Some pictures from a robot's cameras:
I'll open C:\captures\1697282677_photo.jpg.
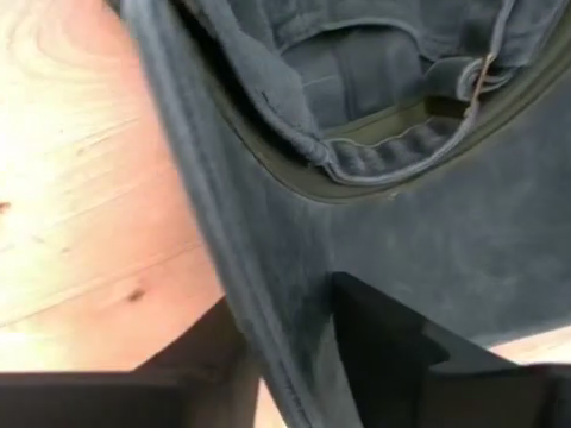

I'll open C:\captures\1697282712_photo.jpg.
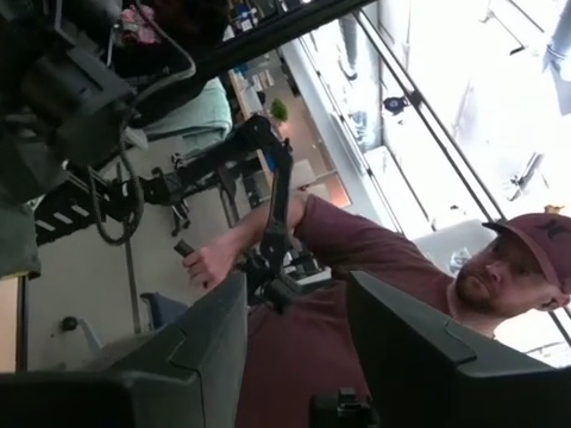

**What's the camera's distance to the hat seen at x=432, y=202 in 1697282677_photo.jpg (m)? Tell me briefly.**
Around 0.130 meters.

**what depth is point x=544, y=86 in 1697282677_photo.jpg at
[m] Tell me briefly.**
0.123 meters from the camera.

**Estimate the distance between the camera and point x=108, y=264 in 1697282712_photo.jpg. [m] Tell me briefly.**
Roughly 2.287 meters from the viewpoint.

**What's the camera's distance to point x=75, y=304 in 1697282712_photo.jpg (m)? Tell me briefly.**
1.866 meters from the camera.

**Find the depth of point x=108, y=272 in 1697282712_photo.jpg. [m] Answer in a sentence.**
It's roughly 2.253 meters from the lens.

